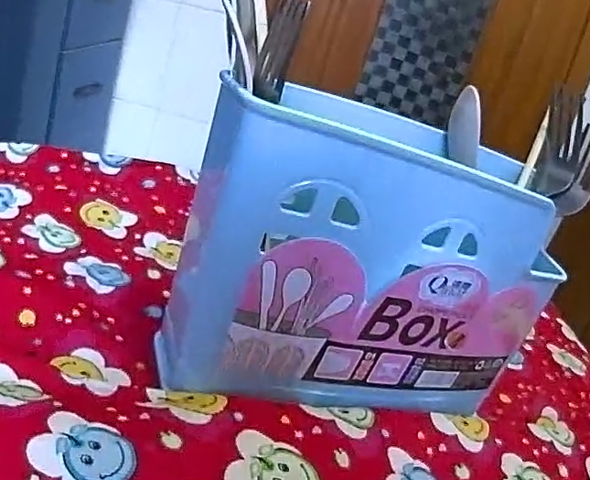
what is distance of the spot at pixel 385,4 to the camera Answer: 130.9 centimeters
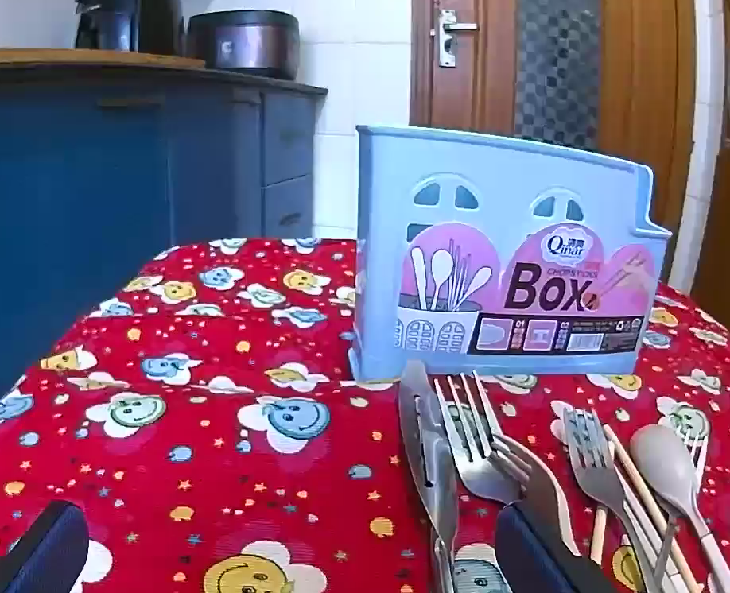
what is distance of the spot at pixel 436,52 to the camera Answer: 129.9 centimeters
